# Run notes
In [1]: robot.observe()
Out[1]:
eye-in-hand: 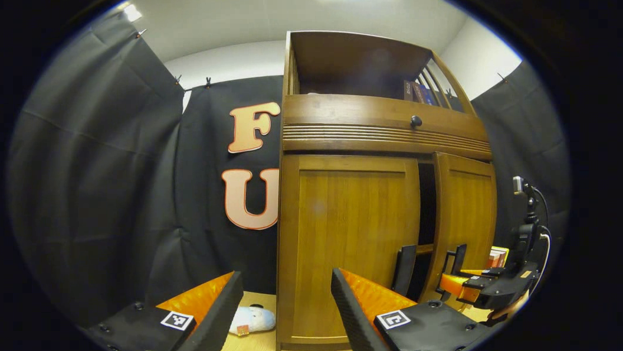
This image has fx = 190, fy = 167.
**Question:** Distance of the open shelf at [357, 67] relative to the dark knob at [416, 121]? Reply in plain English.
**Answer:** It's about 63 cm.

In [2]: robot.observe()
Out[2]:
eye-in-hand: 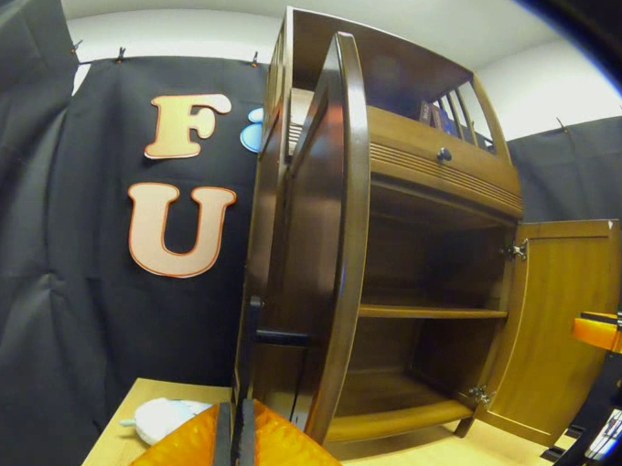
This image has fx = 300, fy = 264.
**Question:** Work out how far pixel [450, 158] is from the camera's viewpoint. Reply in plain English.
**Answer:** Its depth is about 50 cm.

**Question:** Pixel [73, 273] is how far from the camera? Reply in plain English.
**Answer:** Roughly 68 cm from the viewpoint.

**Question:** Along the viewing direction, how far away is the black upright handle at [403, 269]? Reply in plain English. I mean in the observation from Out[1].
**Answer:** I'd estimate 27 cm.

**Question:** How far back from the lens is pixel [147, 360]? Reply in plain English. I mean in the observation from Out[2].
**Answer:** Close to 78 cm.

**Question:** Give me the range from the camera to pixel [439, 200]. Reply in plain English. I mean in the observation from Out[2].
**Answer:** Pixel [439, 200] sits about 51 cm away.

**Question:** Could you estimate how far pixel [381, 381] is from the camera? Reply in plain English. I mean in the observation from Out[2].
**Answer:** 75 cm from the camera.

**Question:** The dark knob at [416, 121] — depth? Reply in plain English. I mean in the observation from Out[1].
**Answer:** It's roughly 35 cm from the lens.

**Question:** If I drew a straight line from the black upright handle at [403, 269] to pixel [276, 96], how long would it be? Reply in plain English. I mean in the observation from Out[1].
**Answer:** Somewhere around 108 cm.

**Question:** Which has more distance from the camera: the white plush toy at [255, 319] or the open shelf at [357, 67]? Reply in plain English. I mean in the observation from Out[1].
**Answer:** The open shelf is more distant.

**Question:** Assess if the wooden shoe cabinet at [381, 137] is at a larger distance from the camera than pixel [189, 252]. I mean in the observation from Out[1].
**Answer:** No.

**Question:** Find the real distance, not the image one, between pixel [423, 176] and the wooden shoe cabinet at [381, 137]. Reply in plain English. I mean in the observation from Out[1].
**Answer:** About 13 cm, straight-line.

